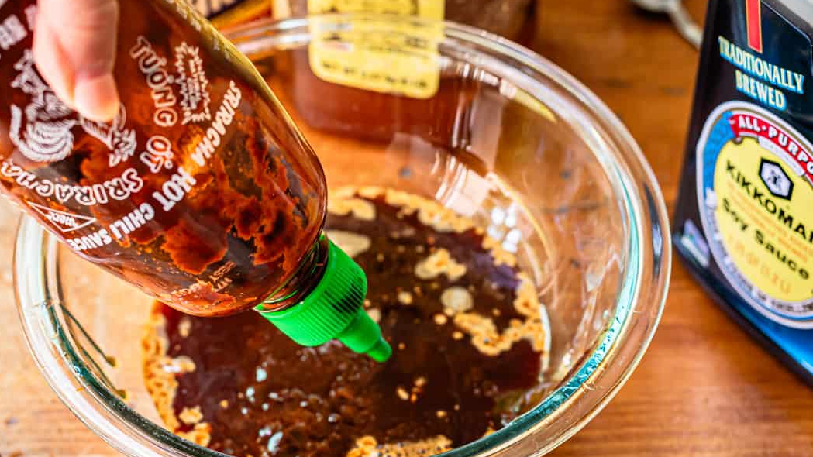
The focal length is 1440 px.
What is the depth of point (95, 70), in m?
0.324
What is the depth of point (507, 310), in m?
0.495
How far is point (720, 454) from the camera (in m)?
0.460
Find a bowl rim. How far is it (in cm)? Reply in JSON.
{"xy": [572, 391], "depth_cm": 41.0}
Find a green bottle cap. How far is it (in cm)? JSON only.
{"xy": [334, 311], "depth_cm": 42.5}
